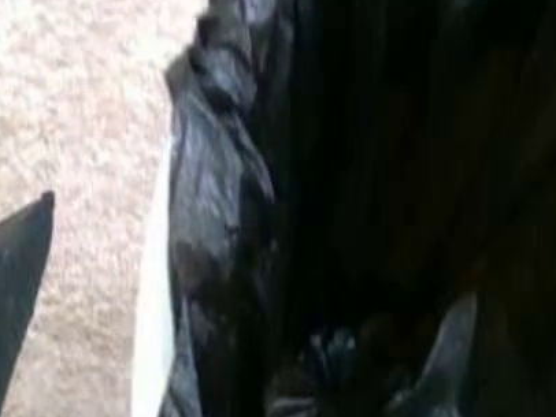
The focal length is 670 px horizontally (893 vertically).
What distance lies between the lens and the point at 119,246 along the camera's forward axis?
402 mm

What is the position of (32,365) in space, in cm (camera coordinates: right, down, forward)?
(-13.8, 6.6, 36.8)

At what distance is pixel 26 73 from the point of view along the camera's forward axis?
43.0cm

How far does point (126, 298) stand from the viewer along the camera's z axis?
393 millimetres

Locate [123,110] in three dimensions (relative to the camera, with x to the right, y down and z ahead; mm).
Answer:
(-100, -48, 432)

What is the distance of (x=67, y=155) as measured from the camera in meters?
0.416

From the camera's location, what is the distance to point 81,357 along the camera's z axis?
0.375 metres

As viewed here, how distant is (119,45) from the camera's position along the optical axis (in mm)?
448

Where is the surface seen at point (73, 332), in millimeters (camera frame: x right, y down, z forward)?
(-118, 54, 379)

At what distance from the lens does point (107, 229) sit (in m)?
0.404

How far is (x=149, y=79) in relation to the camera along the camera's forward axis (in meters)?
0.443

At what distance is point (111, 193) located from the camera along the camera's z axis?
41.2 cm
